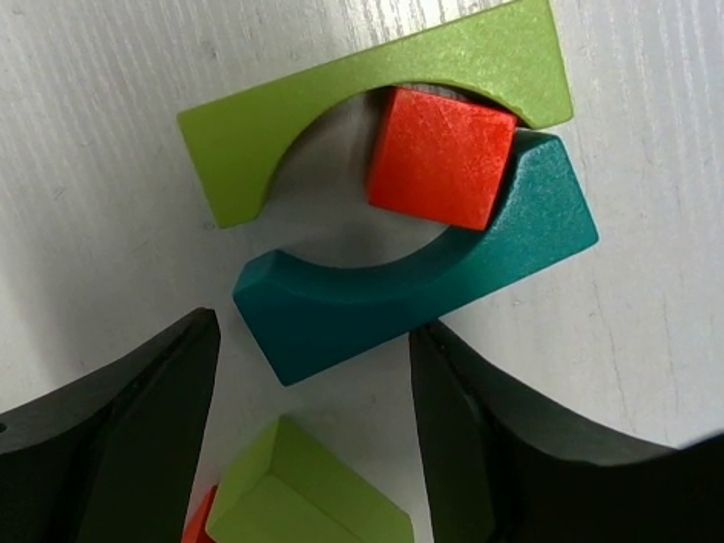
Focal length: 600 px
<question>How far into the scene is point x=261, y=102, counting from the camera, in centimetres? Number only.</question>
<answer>11.5</answer>
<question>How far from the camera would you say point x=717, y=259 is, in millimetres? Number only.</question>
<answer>154</answer>
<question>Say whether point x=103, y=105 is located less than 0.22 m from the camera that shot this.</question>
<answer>Yes</answer>
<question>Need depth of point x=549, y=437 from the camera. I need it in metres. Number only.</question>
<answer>0.074</answer>
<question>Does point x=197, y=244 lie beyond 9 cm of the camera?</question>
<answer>Yes</answer>
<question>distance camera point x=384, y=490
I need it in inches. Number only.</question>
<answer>6.7</answer>
